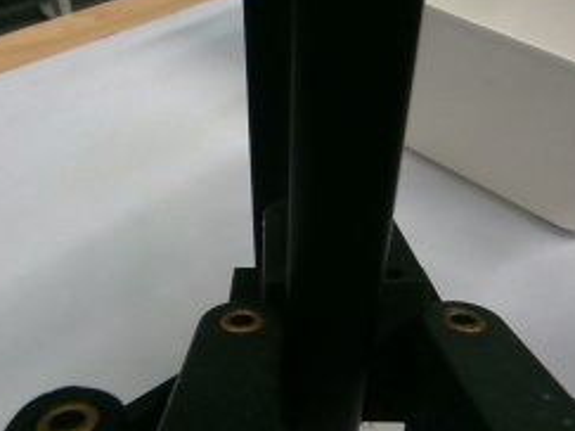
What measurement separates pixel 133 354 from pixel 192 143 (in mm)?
153

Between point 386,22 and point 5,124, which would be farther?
point 5,124

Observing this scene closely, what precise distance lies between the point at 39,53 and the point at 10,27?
156.0 cm

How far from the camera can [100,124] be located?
33.8cm

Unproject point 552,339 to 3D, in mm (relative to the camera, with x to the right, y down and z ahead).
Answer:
(127, 60, 247)

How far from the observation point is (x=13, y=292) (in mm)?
239

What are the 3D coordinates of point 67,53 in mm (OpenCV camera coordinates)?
(-173, -127, 399)

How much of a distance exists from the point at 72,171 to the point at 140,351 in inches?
5.23

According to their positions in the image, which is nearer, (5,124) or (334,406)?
(334,406)

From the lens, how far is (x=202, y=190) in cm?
30.0

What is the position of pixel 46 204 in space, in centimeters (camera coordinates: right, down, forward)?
(-13.4, -0.6, 28.1)

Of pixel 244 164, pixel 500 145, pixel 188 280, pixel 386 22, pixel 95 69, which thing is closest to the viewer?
pixel 386 22

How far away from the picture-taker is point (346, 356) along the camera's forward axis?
0.073 metres

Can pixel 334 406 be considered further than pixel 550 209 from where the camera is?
No

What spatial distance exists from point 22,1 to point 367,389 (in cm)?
219.1

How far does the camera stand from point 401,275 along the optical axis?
0.288 feet

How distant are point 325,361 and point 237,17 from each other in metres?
0.444

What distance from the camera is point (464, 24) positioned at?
10.52 inches

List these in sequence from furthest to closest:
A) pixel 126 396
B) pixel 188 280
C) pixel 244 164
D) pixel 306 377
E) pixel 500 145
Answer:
pixel 244 164 > pixel 500 145 > pixel 188 280 > pixel 126 396 > pixel 306 377

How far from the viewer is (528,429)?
54 mm

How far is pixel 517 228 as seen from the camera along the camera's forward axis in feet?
0.984

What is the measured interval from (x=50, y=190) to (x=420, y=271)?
25.6 centimetres

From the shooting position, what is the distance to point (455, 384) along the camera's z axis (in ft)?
0.206
